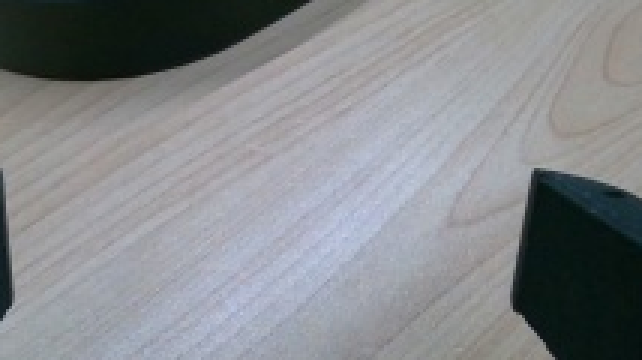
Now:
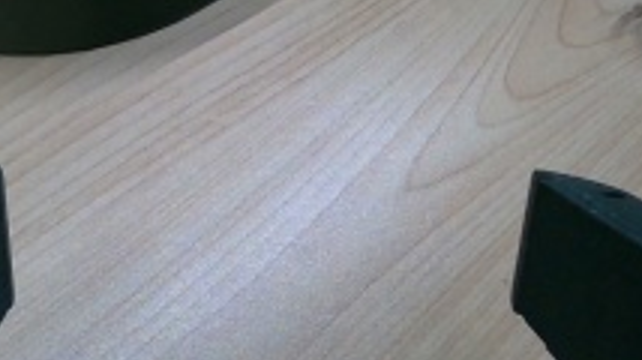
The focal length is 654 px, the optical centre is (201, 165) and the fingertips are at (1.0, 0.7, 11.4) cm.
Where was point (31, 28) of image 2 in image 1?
[78, 54]
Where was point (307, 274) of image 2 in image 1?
[349, 307]
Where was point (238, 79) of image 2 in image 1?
[282, 109]
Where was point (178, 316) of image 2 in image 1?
[221, 344]
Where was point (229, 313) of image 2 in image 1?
[272, 343]
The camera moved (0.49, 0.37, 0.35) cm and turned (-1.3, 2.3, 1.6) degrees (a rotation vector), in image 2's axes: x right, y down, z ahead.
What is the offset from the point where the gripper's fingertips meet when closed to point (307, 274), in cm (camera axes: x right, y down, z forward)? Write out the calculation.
Same point in image 1: (349, 307)
Lens distortion: small
Without the rotation = (349, 307) rotated by (1.3, -2.3, -1.6) degrees = (325, 287)
Disparity in x = 325 - 307 = 18 px
Pixels from centre = 325 - 201 = 124 px
Depth = (focal length * move right - pixels from centre * move ahead) / disparity = (654 * 0.49 - 124 * 0.35) / 18 = (320.46 - 43.4) / 18 = 277.06 / 18 = 15.4 cm
Right of the camera = (x - centre x) * depth / focal length = (307 - 201) * 15.4 / 654 = 2.5 cm
Down from the camera = (y - centre y) * depth / focal length = (274 - 165) * 15.4 / 654 = 2.6 cm
Offset = (right, down, depth) - fingertips = (2.5, 2.6, 15.4) - (1.0, 0.7, 11.4) = (1.5, 1.9, 4.0) cm
Between the fingers? no
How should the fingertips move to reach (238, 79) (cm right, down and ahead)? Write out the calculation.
Same point in image 1: (282, 109)
Lens distortion: small
Without the rotation = (282, 109) rotated by (1.3, -2.3, -1.6) degrees = (254, 92)
Disparity in x = 254 - 238 = 16 px
Pixels from centre = 254 - 201 = 53 px
Depth = (focal length * move right - pixels from centre * move ahead) / disparity = (654 * 0.49 - 53 * 0.35) / 16 = (320.46 - 18.55) / 16 = 301.91 / 16 = 18.9 cm
Right of the camera = (x - centre x) * depth / focal length = (238 - 201) * 18.9 / 654 = 1.1 cm
Down from the camera = (y - centre y) * depth / focal length = (79 - 165) * 18.9 / 654 = -2.5 cm
Offset = (right, down, depth) - fingertips = (1.1, -2.5, 18.9) - (1.0, 0.7, 11.4) = (0.1, -3.2, 7.5) cm
Between the fingers? no
